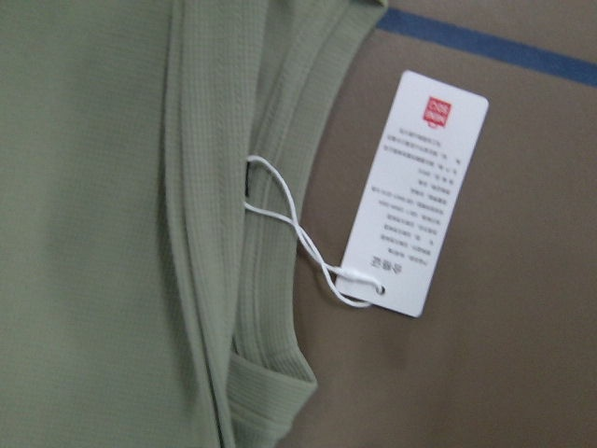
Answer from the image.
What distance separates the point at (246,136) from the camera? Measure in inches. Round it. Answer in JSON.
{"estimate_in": 7}

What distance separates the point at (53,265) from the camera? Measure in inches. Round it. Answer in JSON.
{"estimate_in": 7}

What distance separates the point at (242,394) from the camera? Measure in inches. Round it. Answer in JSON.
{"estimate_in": 7}

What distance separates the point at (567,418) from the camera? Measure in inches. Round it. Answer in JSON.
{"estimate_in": 8}

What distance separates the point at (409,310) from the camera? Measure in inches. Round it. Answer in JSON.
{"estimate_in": 7}

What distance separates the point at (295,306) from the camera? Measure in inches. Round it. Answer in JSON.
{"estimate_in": 7}

